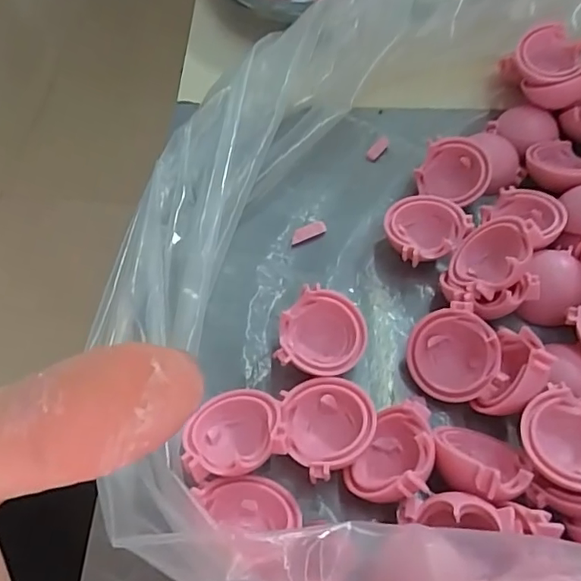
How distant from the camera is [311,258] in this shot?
8.47 inches

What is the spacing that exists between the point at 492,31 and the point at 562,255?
11.7 centimetres

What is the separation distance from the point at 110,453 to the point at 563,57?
10.07 inches

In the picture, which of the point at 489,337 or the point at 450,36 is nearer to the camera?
the point at 489,337

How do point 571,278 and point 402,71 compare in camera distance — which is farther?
point 402,71

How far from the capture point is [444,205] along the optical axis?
212 mm

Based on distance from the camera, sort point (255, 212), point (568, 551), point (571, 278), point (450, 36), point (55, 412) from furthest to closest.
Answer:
point (450, 36) > point (255, 212) > point (571, 278) > point (568, 551) > point (55, 412)

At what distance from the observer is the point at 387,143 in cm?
24.7

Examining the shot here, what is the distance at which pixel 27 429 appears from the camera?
86mm

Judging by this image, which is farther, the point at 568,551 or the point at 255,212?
the point at 255,212

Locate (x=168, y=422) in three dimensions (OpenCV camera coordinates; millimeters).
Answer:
(-19, 20, 84)

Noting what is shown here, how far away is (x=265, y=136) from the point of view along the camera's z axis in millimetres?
218

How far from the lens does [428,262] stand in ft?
0.678

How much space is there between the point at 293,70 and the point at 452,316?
0.123 meters

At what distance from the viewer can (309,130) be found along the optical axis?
9.15 inches

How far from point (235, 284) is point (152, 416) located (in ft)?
0.420

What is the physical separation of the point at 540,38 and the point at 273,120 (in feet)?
0.410

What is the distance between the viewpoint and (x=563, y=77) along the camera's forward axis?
22.9cm

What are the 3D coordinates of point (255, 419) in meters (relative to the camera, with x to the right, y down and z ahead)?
(-0.011, 0.041, 0.173)

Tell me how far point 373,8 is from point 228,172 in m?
0.093

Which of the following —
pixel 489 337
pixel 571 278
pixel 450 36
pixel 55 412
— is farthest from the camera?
pixel 450 36

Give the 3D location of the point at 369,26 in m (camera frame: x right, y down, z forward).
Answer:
(0.033, -0.111, 0.229)

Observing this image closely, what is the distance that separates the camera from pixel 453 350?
0.610ft
